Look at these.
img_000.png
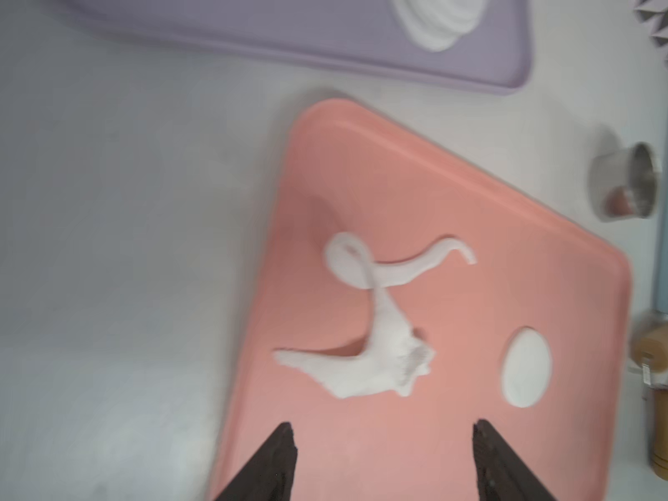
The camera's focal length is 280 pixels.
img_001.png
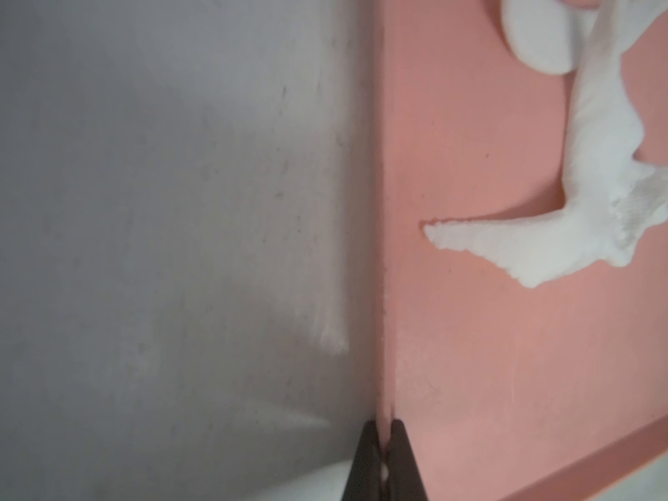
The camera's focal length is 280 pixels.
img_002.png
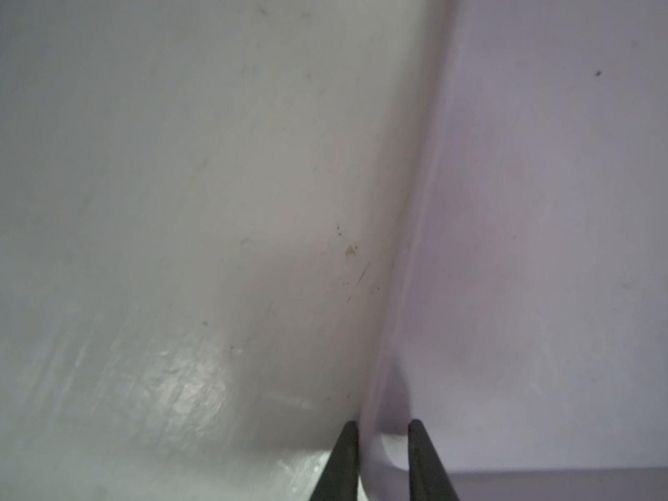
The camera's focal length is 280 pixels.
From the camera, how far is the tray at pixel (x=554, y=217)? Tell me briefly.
That's 9.8 cm.

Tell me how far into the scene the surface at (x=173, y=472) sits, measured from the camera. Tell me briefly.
Maybe 8.9 cm.

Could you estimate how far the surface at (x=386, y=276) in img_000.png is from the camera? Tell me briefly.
19.3 cm.

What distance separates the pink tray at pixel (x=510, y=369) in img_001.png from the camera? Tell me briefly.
Its depth is about 10.5 cm.

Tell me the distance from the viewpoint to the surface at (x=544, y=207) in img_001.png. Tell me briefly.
That's 9.5 cm.

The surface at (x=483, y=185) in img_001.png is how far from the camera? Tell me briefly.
I'd say 8.6 cm.

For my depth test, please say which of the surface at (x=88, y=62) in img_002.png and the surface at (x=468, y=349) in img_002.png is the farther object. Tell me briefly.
That would be the surface at (x=468, y=349) in img_002.png.

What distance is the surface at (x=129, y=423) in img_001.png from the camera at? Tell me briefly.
The camera is 7.3 cm from the surface at (x=129, y=423) in img_001.png.

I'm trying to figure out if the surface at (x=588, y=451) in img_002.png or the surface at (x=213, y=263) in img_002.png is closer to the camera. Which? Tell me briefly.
It's the surface at (x=213, y=263) in img_002.png.

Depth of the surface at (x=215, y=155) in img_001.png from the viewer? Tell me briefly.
Estimated at 6.8 cm.

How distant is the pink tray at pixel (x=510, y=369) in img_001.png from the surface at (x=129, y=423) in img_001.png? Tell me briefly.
Just about 12.5 cm.

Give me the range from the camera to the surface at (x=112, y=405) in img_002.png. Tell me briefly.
It's roughly 8.3 cm from the lens.

